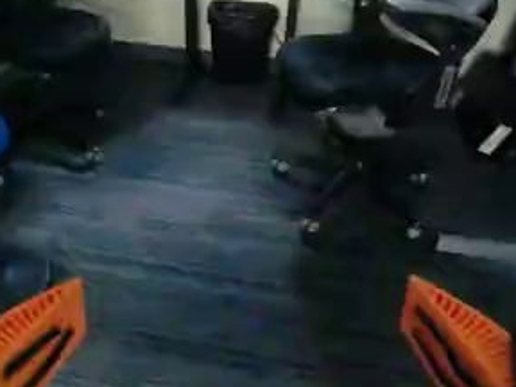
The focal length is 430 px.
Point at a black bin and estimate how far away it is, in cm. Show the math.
Location: (242, 38)
Endpoints: (243, 2), (243, 83)
Size in pixels = 83 - 2 = 81 px
Real size: about 42.6 cm
Distance = focal length * real size / size in pixels = 430 * 42.6 / 81 = 226.1 cm
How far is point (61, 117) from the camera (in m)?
2.08
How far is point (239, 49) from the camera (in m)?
2.36
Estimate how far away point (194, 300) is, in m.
1.27
